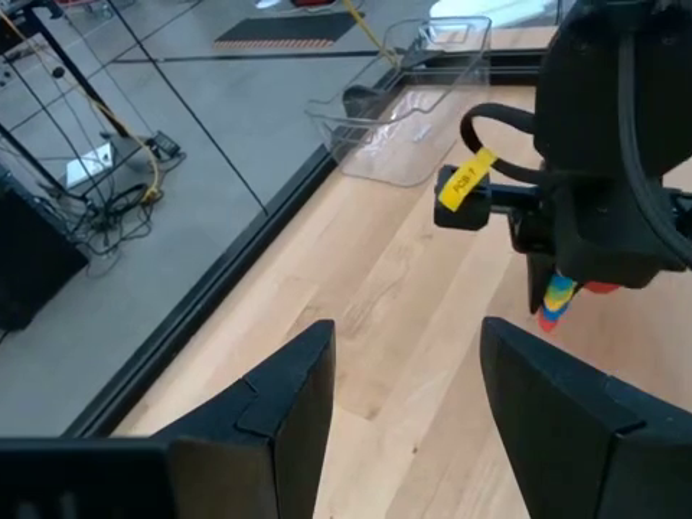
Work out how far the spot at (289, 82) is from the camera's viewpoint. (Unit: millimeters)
Estimated at 3122 millimeters.

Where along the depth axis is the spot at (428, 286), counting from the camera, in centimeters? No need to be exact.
It's about 48 centimeters away.

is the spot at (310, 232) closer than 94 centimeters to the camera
Yep.

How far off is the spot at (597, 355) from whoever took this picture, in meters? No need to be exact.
It's 0.37 meters away.

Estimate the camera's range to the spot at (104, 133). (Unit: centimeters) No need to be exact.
296 centimeters from the camera.

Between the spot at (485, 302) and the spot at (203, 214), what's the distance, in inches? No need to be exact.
I get 82 inches.

